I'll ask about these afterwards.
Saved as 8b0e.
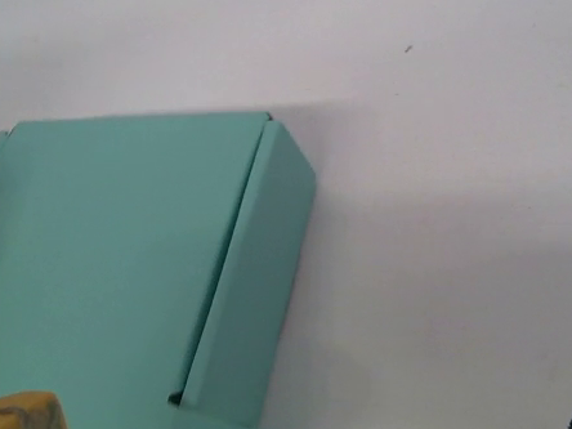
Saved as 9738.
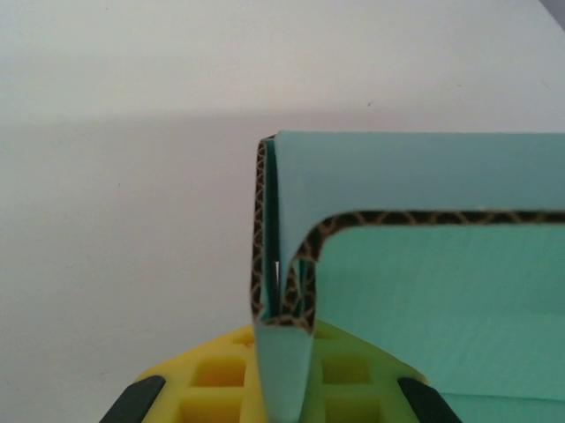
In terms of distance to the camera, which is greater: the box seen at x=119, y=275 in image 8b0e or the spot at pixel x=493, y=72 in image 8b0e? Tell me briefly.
The spot at pixel x=493, y=72 in image 8b0e, I'd say.

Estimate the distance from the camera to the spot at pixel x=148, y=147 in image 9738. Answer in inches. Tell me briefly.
8 in.

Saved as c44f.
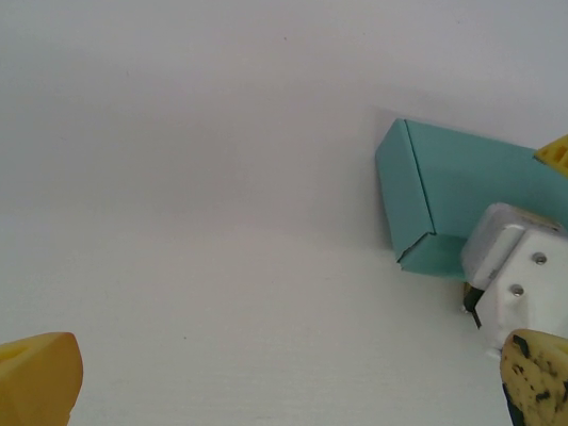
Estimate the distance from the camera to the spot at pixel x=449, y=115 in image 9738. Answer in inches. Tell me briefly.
Close to 13 in.

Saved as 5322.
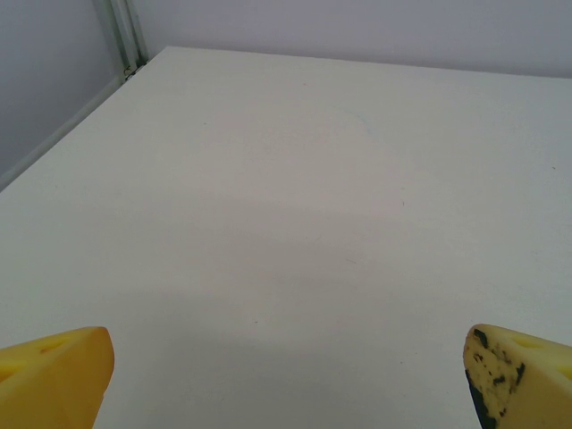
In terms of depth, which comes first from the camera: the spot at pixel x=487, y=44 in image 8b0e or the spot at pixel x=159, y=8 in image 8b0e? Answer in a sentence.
The spot at pixel x=487, y=44 in image 8b0e is in front.

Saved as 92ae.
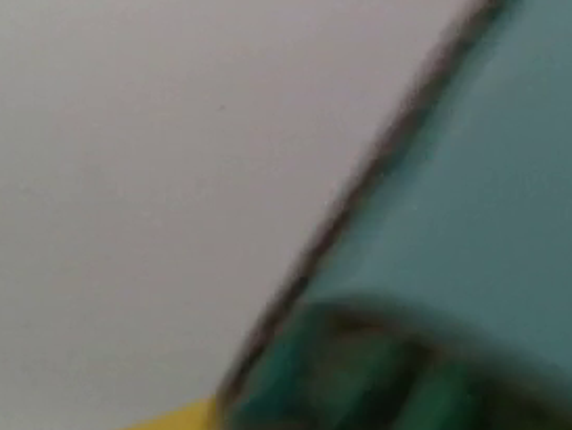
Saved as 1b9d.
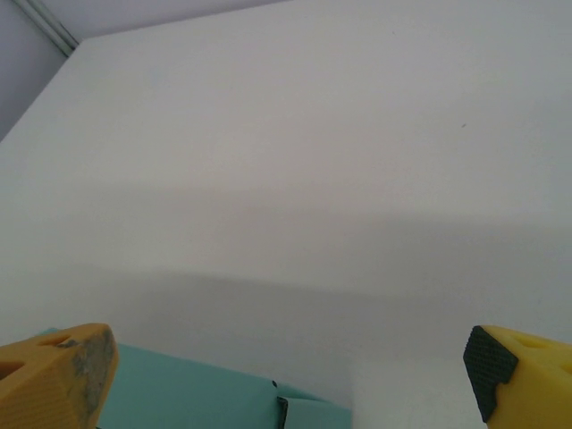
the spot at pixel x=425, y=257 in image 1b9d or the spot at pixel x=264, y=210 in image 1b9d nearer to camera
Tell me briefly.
Closer: the spot at pixel x=425, y=257 in image 1b9d

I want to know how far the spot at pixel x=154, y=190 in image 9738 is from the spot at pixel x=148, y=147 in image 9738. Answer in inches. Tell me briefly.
Estimated: 1 in.

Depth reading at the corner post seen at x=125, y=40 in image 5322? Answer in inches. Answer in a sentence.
The camera is 18 in from the corner post seen at x=125, y=40 in image 5322.

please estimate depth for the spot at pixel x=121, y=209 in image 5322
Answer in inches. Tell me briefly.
Maybe 9 in.

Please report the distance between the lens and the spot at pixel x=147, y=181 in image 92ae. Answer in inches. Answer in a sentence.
I'd say 7 in.

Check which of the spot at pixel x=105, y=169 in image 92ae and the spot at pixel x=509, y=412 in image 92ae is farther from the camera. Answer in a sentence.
The spot at pixel x=105, y=169 in image 92ae is the farther one.

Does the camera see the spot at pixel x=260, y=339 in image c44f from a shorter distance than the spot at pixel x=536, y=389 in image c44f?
no

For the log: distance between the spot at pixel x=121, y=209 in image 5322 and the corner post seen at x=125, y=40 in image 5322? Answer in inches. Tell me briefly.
Roughly 12 in.

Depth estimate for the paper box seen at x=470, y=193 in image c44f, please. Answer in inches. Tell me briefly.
About 11 in.

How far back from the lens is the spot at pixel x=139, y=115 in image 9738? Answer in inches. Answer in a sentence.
I'd say 8 in.

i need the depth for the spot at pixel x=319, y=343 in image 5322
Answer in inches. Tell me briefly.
Close to 7 in.

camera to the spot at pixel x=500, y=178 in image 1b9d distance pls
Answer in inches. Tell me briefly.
10 in from the camera.

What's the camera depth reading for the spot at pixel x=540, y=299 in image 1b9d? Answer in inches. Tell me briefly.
Looks like 8 in.

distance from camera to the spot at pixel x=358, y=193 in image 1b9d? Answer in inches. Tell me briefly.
11 in.

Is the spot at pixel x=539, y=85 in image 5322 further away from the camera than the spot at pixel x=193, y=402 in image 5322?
yes

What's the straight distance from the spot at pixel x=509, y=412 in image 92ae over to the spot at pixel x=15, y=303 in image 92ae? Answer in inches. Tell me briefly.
Roughly 5 in in a straight line.

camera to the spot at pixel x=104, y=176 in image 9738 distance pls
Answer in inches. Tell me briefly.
Estimated at 7 in.

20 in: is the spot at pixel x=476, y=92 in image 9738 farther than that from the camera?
no

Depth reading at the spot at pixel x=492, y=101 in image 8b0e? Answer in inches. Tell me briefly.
Around 8 in.

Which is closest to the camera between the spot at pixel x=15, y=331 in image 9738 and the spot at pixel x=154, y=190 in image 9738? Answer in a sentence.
The spot at pixel x=15, y=331 in image 9738 is nearer.

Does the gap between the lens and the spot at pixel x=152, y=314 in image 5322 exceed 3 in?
yes

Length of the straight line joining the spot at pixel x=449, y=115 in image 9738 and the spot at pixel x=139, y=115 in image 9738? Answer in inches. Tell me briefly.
11 in or so.

